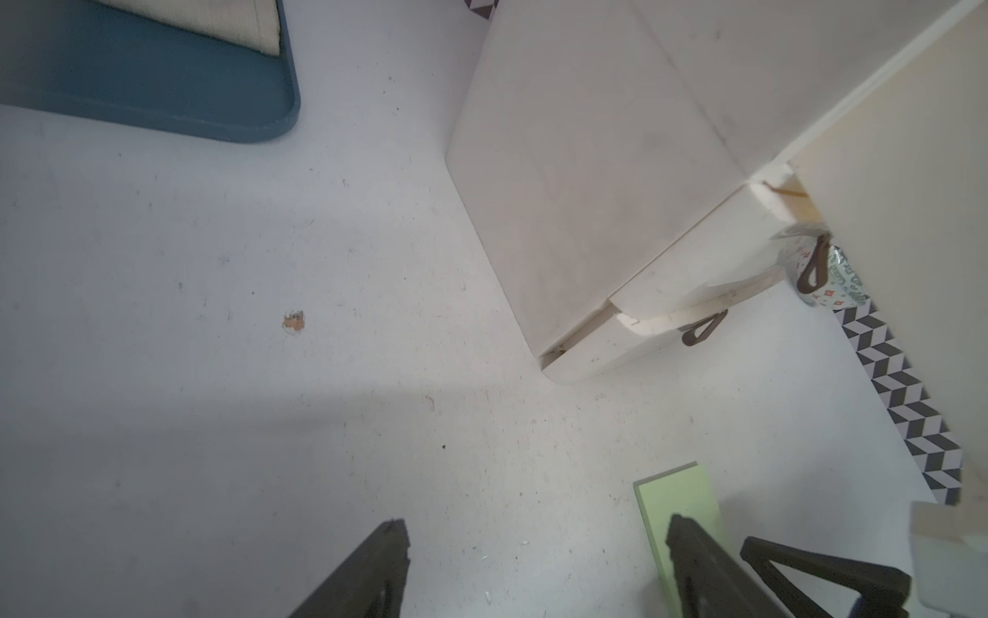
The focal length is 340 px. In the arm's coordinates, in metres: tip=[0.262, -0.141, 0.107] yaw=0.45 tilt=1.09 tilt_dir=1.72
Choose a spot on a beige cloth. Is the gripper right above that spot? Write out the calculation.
Beige cloth: at (242, 22)
Where the gripper would land: (425, 536)
Offset right in the image ≈ -0.154 m
Offset up in the image ≈ 0.249 m
Image right, in the arm's axes = (cos(yaw), sin(yaw)) = (cos(0.45), sin(0.45)) = (0.900, 0.435)
Image up, in the arm's axes = (-sin(yaw), cos(yaw)) = (-0.435, 0.900)
Move = offset right × image right + offset up × image up = -0.154 × (0.900, 0.435) + 0.249 × (-0.435, 0.900) = (-0.247, 0.157) m
New position = tip + move = (0.262, -0.141) + (-0.247, 0.157) = (0.015, 0.016) m
Distance to move = √((-0.247)² + 0.157²) = 0.293 m
Lined up (within 0.02 m)? 0.293 ≥ 0.02, so no
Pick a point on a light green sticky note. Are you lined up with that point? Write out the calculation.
Light green sticky note: at (674, 492)
Where the gripper would land: (425, 536)
Offset right in the image ≈ 0.179 m
Offset up in the image ≈ 0.029 m
Image right, in the arm's axes = (cos(yaw), sin(yaw)) = (cos(0.45), sin(0.45)) = (0.900, 0.435)
Image up, in the arm's axes = (-sin(yaw), cos(yaw)) = (-0.435, 0.900)
Move = offset right × image right + offset up × image up = 0.179 × (0.900, 0.435) + 0.029 × (-0.435, 0.900) = (0.148, 0.104) m
New position = tip + move = (0.262, -0.141) + (0.148, 0.104) = (0.410, -0.037) m
Distance to move = √(0.148² + 0.104²) = 0.181 m
Lined up (within 0.02 m)? 0.181 ≥ 0.02, so no
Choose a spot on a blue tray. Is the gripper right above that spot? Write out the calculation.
Blue tray: at (135, 63)
Where the gripper would land: (425, 536)
Offset right in the image ≈ -0.185 m
Offset up in the image ≈ 0.201 m
Image right, in the arm's axes = (cos(yaw), sin(yaw)) = (cos(0.45), sin(0.45)) = (0.900, 0.435)
Image up, in the arm's axes = (-sin(yaw), cos(yaw)) = (-0.435, 0.900)
Move = offset right × image right + offset up × image up = -0.185 × (0.900, 0.435) + 0.201 × (-0.435, 0.900) = (-0.254, 0.100) m
New position = tip + move = (0.262, -0.141) + (-0.254, 0.100) = (0.008, -0.041) m
Distance to move = √((-0.254)² + 0.100²) = 0.273 m
Lined up (within 0.02 m)? 0.273 ≥ 0.02, so no
